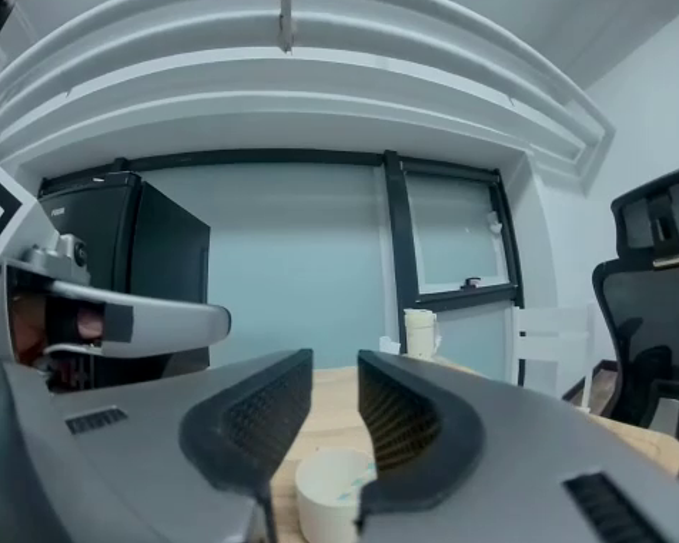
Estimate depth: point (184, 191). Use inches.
39.1 in, roughly.
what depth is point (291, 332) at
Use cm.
It's 104.0 cm away.
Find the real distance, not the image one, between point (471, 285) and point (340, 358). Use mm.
It comes to 892 mm.
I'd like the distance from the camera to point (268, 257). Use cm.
Close to 105.2 cm.
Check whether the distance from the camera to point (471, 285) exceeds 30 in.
Yes.
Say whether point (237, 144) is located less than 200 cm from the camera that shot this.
Yes.
